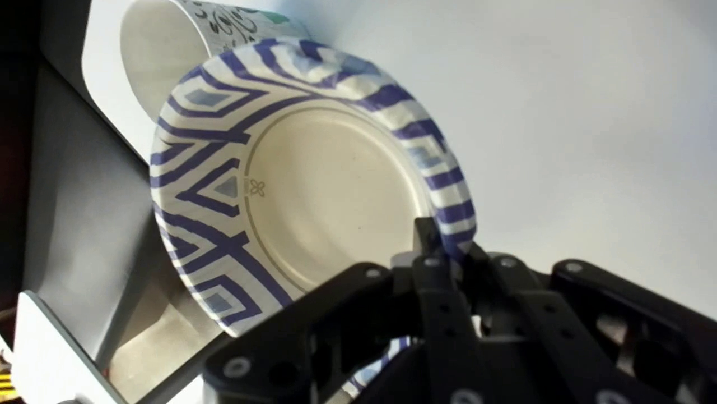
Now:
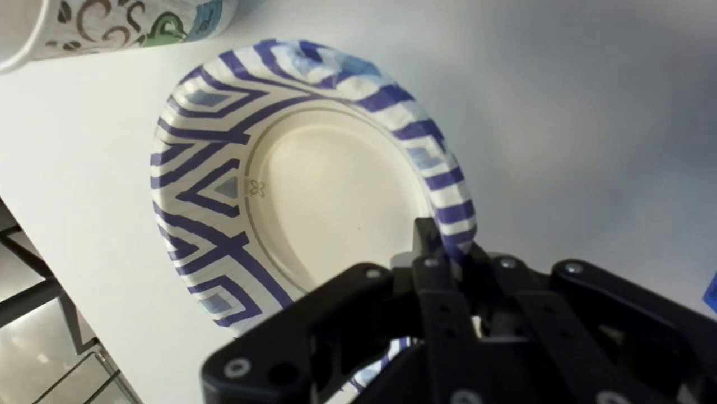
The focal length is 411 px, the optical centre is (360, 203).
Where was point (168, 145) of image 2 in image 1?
moved
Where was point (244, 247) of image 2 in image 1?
moved
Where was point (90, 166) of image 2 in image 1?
hidden
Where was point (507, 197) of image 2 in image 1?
[532, 121]
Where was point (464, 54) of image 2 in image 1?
[464, 29]
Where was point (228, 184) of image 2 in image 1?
moved
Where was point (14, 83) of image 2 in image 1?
hidden
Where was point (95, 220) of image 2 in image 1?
hidden
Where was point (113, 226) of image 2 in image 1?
hidden
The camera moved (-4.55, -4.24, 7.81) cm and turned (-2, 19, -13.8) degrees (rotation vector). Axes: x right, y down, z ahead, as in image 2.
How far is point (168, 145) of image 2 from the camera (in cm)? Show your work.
Same point in image 1: it moved, so can't triangulate
Estimated depth ≈ 17.5 cm
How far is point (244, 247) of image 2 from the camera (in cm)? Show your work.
Same point in image 1: it moved, so can't triangulate
Estimated depth ≈ 21.5 cm
